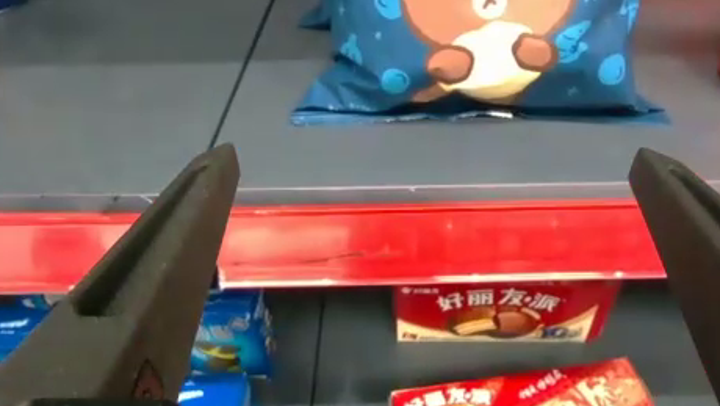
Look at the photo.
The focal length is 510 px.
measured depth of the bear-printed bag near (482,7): 241 mm.
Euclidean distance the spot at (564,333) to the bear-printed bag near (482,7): 490 mm.
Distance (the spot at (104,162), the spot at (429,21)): 186 mm.
